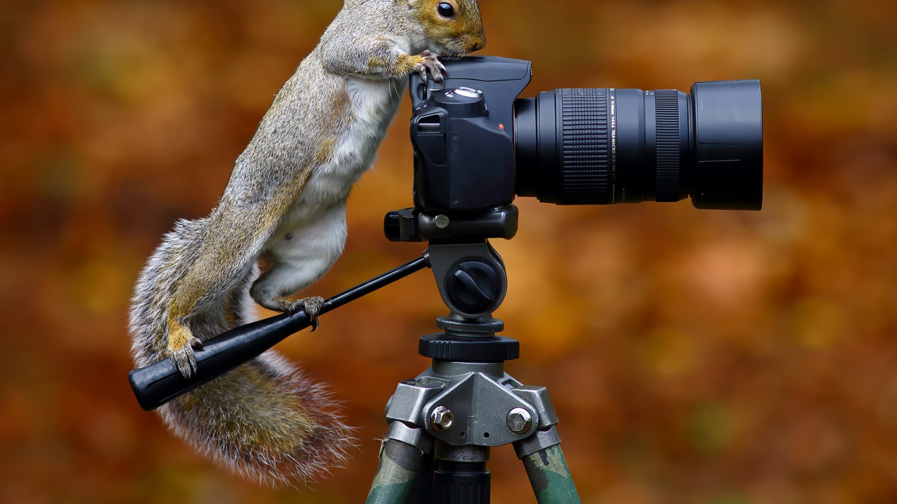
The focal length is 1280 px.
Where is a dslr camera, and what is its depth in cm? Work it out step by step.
Position in the image: (570, 148)
Edges: (415, 153), (761, 139)
Span in the image = sqrt((761 - 415)^2 + (153 - 139)^2) = 346 px
Real span: about 22.3 cm
Depth = focal length * real span / span in the image = 1280 * 22.3 / 346 = 82.5 cm
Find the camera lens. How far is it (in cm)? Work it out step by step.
Position in the image: (642, 144)
Edges: (516, 146), (761, 144)
Span in the image = sqrt((761 - 516)^2 + (146 - 144)^2) = 245 px
Real span: about 15.9 cm
Depth = focal length * real span / span in the image = 1280 * 15.9 / 245 = 83.1 cm
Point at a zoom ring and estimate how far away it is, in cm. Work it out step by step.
Position in the image: (585, 146)
Edges: (584, 89), (587, 203)
Span in the image = sqrt((587 - 584)^2 + (203 - 89)^2) = 114 px
Real span: about 7.4 cm
Depth = focal length * real span / span in the image = 1280 * 7.4 / 114 = 83.1 cm
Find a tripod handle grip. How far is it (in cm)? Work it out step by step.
Position in the image: (246, 344)
Edges: (135, 395), (429, 257)
Span in the image = sqrt((429 - 135)^2 + (395 - 257)^2) = 325 px
Real span: about 20.3 cm
Depth = focal length * real span / span in the image = 1280 * 20.3 / 325 = 80.0 cm
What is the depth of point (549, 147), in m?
0.826
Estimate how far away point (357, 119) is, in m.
0.870
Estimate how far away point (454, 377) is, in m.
0.786
